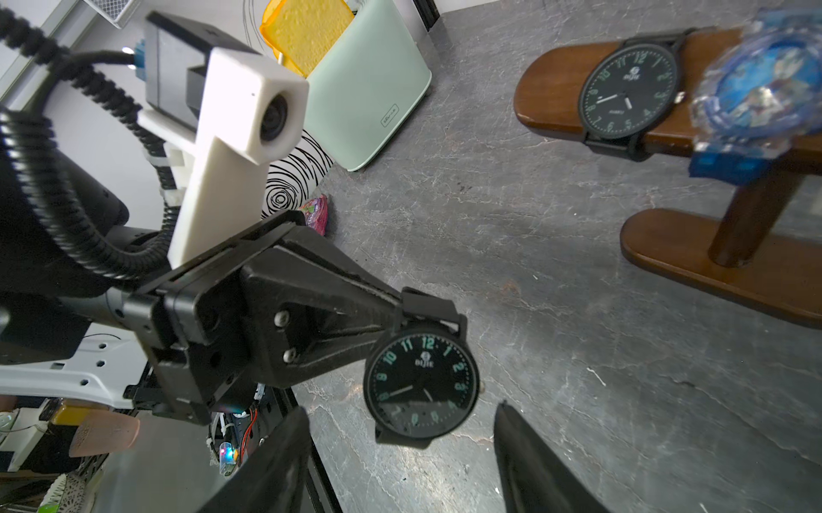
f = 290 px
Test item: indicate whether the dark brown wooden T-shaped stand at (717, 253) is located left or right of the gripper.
right
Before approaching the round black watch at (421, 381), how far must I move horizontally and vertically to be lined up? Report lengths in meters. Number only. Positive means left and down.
[-0.005, -0.010]
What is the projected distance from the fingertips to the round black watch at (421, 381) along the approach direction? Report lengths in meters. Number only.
0.005
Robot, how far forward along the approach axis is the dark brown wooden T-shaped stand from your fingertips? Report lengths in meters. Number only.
0.113
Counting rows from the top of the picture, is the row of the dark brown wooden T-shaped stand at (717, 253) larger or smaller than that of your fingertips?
smaller
